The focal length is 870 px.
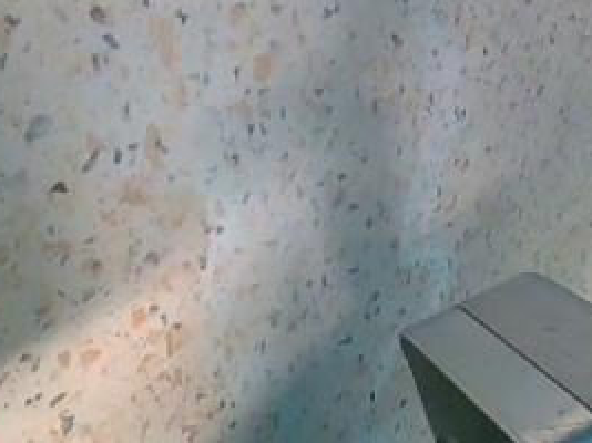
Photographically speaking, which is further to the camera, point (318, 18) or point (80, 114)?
point (318, 18)

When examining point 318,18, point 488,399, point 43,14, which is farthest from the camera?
point 318,18

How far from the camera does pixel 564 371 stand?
11.4 centimetres

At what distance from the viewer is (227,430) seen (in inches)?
5.50

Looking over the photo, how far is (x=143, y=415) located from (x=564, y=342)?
0.186 ft

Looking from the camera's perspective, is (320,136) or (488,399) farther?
(320,136)

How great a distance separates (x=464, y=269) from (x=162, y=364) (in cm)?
10.6

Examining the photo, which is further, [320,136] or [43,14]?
[320,136]

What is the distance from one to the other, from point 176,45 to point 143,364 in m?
0.043

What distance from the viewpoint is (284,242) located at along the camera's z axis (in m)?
0.142

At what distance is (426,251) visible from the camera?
0.190 meters

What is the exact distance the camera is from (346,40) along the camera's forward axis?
5.65 inches

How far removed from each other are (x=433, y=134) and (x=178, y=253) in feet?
0.255

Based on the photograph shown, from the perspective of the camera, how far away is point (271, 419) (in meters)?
0.151

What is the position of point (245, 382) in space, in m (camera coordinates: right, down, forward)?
(-0.009, 0.026, 0.141)

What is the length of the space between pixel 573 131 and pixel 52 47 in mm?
194

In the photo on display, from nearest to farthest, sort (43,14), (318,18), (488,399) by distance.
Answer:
(43,14) → (488,399) → (318,18)

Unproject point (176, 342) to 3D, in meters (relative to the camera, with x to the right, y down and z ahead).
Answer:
(-0.017, 0.017, 0.123)

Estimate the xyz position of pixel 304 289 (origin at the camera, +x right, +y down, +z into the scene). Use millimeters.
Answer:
(1, 11, 150)

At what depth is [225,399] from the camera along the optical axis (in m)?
0.137

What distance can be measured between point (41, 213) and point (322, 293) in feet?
0.229

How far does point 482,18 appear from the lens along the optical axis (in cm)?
18.6

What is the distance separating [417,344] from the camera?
130mm
